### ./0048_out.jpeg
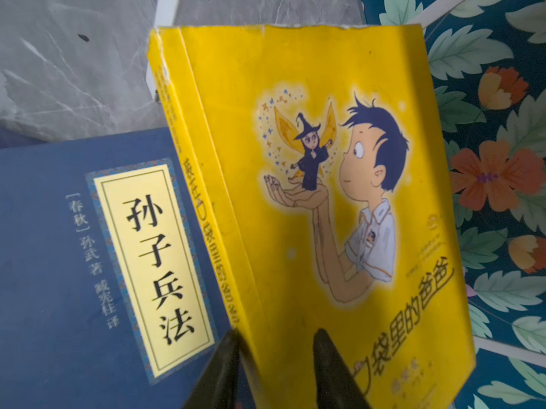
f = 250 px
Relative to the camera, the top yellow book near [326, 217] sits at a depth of 11 centimetres.
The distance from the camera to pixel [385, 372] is 12 centimetres.
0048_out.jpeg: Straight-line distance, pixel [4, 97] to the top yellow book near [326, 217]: 16 centimetres.
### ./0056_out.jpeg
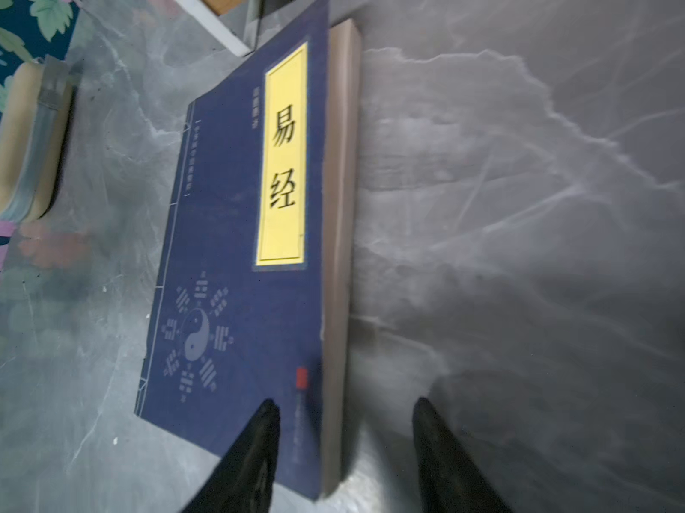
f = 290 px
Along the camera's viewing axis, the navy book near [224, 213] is 15 centimetres out.
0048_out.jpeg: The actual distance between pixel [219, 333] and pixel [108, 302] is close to 6 centimetres.
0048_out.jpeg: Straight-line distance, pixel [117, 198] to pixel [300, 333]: 10 centimetres.
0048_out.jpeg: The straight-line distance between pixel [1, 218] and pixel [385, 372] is 18 centimetres.
